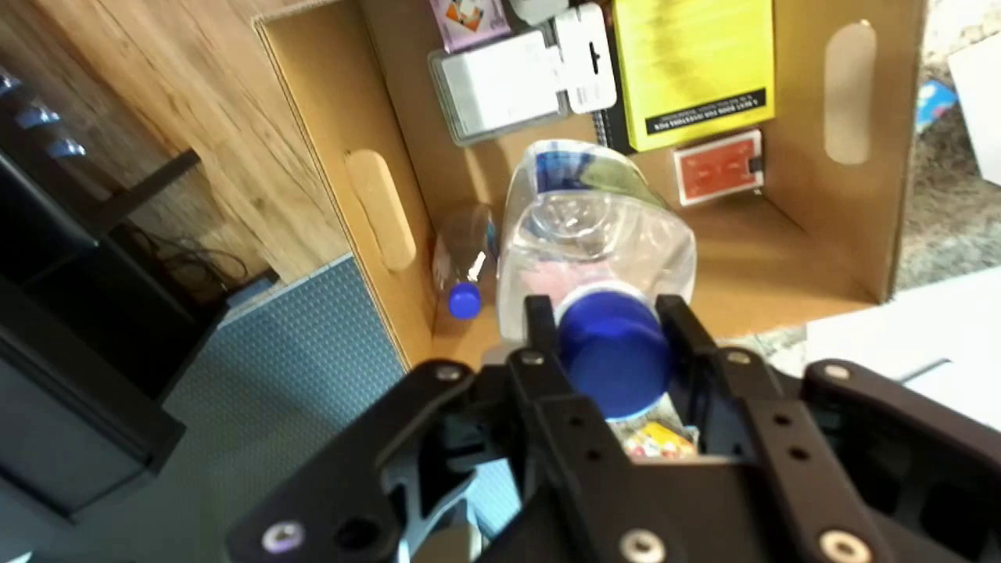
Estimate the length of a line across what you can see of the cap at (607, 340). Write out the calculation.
Physical size ≈ 3.7 cm
Opposite edges: (583, 294), (644, 411)
Apparent size = sqrt((644 - 583)^2 + (411 - 294)^2) = 132 px
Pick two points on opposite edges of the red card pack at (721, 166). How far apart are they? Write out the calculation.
Physical size ≈ 9.6 cm
Opposite edges: (675, 179), (763, 156)
Apparent size = sqrt((763 - 675)^2 + (179 - 156)^2) = 91 px
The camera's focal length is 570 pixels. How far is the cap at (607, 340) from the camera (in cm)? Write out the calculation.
Distance from the camera = focal length * physical size / apparent size = 570 * 3.7 / 132 = 16.0 cm
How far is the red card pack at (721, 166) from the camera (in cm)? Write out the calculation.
Distance from the camera = focal length * physical size / apparent size = 570 * 9.6 / 91 = 60.1 cm
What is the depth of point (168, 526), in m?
2.263
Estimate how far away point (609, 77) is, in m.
0.571
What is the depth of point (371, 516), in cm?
8.4
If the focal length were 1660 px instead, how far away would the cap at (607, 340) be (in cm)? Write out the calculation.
Distance from the camera = focal length * physical size / apparent size = 1660 * 3.7 / 132 = 46.5 cm
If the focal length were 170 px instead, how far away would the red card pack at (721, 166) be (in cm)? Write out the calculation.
Distance from the camera = focal length * physical size / apparent size = 170 * 9.6 / 91 = 17.9 cm
